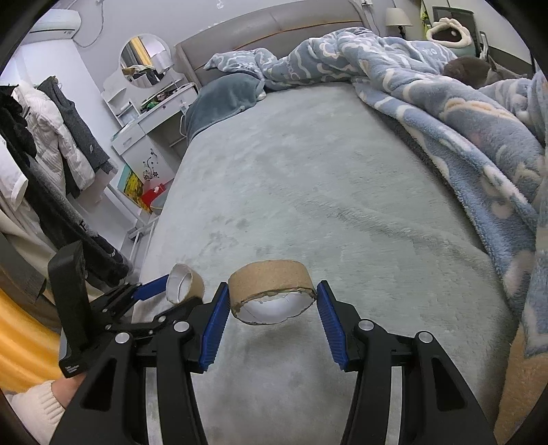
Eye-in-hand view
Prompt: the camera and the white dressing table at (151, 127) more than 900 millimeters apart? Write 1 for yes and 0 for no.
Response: 1

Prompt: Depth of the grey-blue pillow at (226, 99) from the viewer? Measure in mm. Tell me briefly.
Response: That's 772 millimeters.

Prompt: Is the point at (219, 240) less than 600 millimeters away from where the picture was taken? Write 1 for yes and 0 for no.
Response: 1

